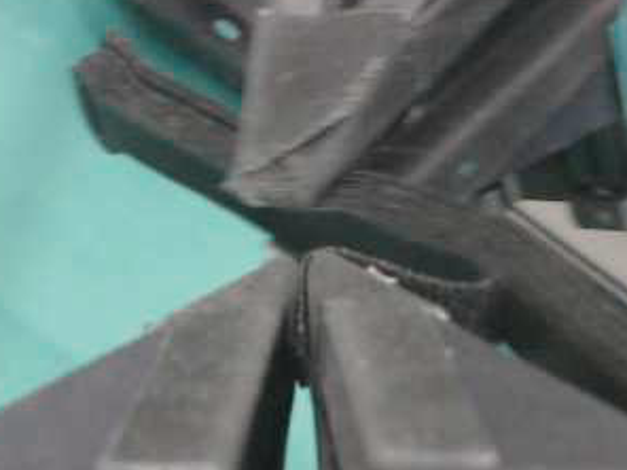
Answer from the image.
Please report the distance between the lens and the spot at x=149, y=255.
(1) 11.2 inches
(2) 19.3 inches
(2) 19.3 inches
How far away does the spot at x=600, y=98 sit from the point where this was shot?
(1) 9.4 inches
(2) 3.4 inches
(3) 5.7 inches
(1) 9.4 inches
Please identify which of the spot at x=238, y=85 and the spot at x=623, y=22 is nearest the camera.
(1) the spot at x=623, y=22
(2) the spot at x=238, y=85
(1) the spot at x=623, y=22
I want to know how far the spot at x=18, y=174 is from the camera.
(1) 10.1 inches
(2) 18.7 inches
(2) 18.7 inches
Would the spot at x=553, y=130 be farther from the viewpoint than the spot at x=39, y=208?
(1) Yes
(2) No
(2) No
